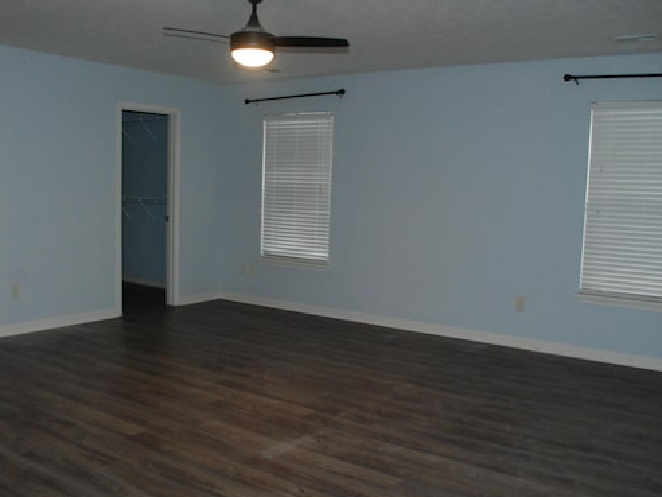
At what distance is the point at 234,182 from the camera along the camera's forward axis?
24.3ft

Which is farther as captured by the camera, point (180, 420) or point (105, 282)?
point (105, 282)

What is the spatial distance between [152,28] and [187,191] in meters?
2.72

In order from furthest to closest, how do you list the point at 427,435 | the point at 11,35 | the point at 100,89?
the point at 100,89 → the point at 11,35 → the point at 427,435

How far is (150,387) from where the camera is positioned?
431 cm

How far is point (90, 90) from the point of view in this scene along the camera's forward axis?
5.99 meters

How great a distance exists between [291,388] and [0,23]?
3305mm

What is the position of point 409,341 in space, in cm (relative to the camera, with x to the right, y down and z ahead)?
(70, 83, 585)

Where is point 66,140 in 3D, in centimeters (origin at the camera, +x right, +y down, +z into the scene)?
(-243, -99, 583)

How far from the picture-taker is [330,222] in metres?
6.74

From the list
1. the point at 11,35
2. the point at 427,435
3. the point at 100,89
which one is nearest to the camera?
the point at 427,435

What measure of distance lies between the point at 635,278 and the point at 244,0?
3.69 meters

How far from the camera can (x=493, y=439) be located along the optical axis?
3.66 metres

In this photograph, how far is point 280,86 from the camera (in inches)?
275

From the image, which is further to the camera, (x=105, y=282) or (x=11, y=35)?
(x=105, y=282)

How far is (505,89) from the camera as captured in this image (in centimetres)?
570

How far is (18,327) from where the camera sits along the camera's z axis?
5.54 m

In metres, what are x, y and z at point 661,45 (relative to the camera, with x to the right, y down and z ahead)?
(2.39, -1.47, 4.85)

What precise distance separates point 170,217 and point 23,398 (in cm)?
334

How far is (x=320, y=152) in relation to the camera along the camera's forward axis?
6.79 m

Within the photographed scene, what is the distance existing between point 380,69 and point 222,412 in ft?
12.1

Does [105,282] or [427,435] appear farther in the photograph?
[105,282]

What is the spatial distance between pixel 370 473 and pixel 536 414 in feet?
4.68
